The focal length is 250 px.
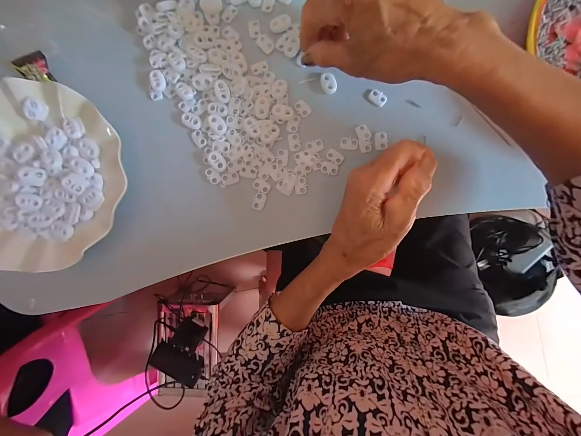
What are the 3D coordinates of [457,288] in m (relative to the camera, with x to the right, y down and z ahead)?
(0.293, 0.124, 0.436)

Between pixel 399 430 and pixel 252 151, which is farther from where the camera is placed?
pixel 252 151

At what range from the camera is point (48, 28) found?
0.869 feet

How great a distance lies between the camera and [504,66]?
155 mm

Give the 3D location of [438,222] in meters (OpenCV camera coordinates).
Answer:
(0.280, 0.009, 0.470)

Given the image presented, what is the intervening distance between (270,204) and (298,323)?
130 millimetres

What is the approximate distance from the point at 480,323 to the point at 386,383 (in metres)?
0.277

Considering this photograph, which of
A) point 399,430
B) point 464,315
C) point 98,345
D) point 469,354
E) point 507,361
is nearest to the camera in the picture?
point 399,430

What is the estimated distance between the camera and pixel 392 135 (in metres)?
0.262

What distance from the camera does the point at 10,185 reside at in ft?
0.820

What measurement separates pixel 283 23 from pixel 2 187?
33.3 centimetres

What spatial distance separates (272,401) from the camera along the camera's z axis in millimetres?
273

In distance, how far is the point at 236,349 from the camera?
286 millimetres

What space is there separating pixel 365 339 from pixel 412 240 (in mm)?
264

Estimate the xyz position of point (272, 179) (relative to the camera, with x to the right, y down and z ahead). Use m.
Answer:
(-0.019, -0.040, 0.261)

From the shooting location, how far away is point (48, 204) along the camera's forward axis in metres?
0.245

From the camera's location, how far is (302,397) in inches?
8.86

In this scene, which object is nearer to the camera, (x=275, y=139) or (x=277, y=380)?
(x=275, y=139)

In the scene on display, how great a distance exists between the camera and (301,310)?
9.94 inches

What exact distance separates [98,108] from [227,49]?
140 mm

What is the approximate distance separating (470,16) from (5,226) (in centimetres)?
43.4

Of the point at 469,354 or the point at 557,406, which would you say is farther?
the point at 469,354

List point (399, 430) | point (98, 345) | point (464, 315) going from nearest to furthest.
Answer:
point (399, 430)
point (464, 315)
point (98, 345)
